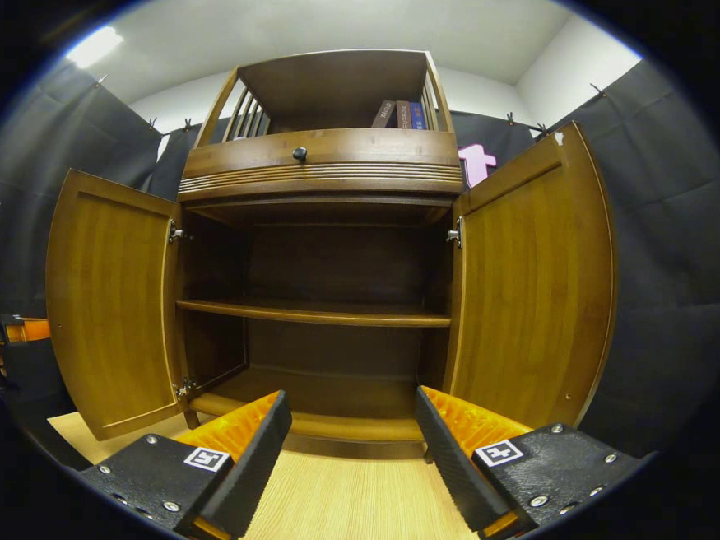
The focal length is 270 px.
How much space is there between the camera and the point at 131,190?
1.043 feet

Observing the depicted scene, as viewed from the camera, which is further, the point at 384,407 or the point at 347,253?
the point at 347,253

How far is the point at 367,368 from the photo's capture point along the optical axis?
0.865 m

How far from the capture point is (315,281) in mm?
846

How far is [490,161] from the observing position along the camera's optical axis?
3.339 ft

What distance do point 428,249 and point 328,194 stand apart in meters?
0.438

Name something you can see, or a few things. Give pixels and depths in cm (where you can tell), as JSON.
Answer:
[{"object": "table", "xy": [355, 502]}, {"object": "shoe cabinet", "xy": [322, 173], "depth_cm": 43.5}]

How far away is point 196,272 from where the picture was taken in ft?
1.809

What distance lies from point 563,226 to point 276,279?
0.817 m

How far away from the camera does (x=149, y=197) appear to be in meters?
0.367

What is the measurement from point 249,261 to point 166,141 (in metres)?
1.097

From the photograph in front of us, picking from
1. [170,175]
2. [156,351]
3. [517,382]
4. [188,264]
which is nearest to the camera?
[517,382]

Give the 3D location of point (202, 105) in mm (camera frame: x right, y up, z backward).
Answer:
(-970, 1170, -1109)

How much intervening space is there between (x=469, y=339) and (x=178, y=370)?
2.020 ft

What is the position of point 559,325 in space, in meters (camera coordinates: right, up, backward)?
(0.180, -0.056, -0.182)

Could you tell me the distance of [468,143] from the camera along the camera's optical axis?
1033 mm

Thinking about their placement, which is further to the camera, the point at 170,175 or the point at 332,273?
the point at 170,175

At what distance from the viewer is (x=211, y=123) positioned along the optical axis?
500mm
